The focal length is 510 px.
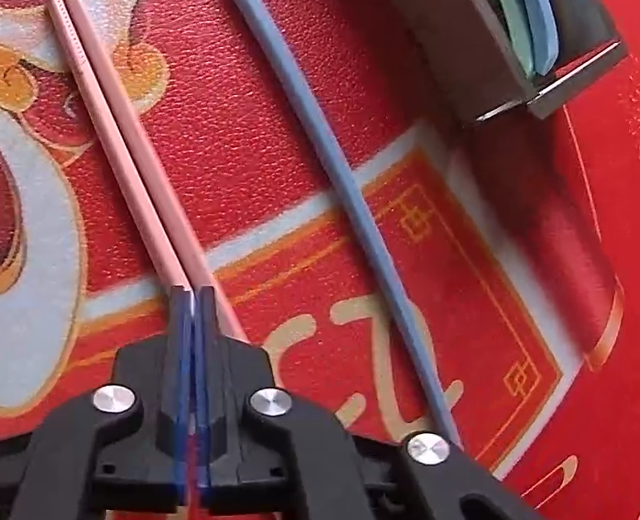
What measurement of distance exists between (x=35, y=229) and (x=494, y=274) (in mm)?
155

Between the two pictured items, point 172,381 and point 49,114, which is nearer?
point 172,381

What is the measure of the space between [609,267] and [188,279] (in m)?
0.200

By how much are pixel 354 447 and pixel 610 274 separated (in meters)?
0.201

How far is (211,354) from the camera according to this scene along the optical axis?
9.6cm

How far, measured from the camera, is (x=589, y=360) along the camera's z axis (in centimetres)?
21.0

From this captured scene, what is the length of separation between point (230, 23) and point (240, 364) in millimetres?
107

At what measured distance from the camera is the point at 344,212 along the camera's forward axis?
0.517 feet

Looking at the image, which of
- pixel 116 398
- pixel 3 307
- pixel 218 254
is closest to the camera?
pixel 116 398

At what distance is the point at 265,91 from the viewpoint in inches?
5.88

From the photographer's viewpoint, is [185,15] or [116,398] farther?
[185,15]

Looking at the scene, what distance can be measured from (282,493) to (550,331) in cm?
15.9

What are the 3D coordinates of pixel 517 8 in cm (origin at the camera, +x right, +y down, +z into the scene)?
(8.8, -9.6, 18.2)

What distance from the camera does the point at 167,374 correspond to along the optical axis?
89 mm

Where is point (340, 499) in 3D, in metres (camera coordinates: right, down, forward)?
(0.005, 0.033, 0.066)

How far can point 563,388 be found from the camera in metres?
0.201

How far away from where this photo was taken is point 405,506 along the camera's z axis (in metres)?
0.073

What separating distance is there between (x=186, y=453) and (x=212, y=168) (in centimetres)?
8.7

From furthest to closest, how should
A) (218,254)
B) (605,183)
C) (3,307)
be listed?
(605,183), (218,254), (3,307)

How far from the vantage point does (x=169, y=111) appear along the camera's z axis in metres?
0.136

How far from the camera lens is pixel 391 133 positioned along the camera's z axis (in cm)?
16.9

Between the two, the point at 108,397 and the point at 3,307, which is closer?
the point at 108,397

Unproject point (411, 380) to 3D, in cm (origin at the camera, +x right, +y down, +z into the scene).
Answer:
(3.1, 4.0, 16.5)
